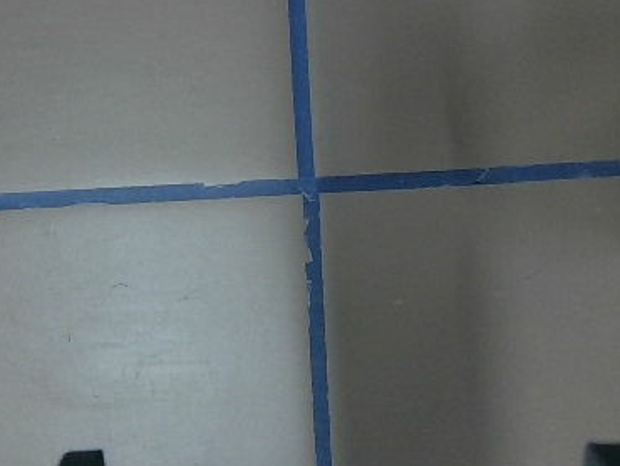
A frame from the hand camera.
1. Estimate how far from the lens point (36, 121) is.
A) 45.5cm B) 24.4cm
A) 45.5cm
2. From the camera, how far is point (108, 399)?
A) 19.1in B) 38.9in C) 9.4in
A) 19.1in
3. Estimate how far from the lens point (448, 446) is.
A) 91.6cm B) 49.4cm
B) 49.4cm
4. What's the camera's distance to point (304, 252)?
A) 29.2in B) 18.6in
B) 18.6in
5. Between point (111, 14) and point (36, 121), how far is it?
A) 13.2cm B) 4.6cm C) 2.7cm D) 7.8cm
D) 7.8cm
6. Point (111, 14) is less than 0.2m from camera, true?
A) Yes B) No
B) No
